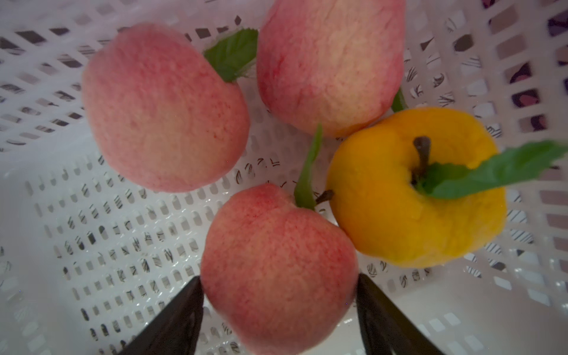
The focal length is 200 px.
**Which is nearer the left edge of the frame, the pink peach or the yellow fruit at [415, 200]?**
the pink peach

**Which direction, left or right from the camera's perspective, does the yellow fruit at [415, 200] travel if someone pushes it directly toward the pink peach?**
left

